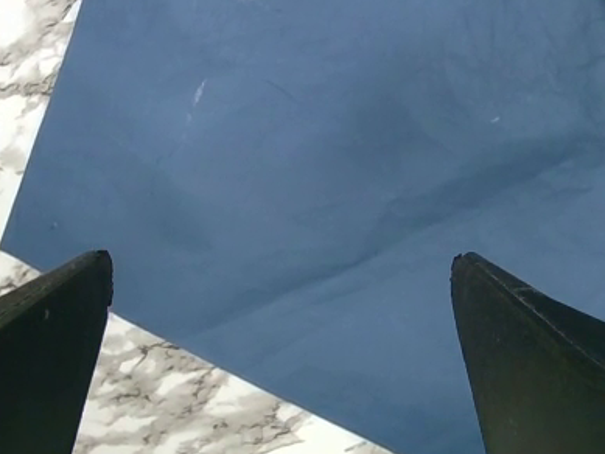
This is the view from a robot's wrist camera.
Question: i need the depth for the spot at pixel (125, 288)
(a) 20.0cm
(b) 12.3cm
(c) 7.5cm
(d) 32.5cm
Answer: d

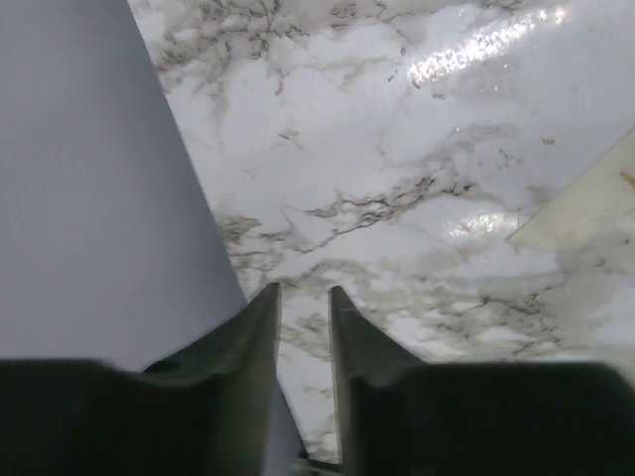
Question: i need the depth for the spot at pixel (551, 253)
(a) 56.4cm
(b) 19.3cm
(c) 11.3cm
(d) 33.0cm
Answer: b

